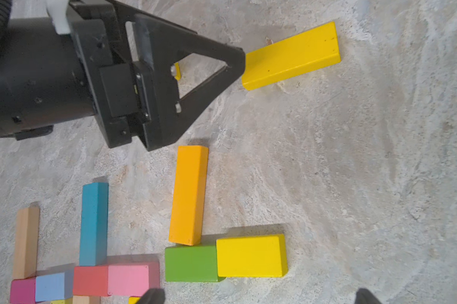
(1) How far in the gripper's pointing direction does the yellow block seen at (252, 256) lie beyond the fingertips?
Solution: 0.097 m
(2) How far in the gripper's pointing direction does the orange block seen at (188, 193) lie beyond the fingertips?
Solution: 0.151 m
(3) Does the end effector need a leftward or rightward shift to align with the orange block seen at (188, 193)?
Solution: Left
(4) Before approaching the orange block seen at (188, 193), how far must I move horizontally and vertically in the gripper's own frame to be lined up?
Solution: Left 0.068 m and down 0.065 m
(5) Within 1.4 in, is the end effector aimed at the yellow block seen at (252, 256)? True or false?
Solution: False
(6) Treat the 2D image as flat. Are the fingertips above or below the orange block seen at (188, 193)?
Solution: Below
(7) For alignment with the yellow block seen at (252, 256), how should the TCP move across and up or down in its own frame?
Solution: Left 0.004 m and down 0.085 m
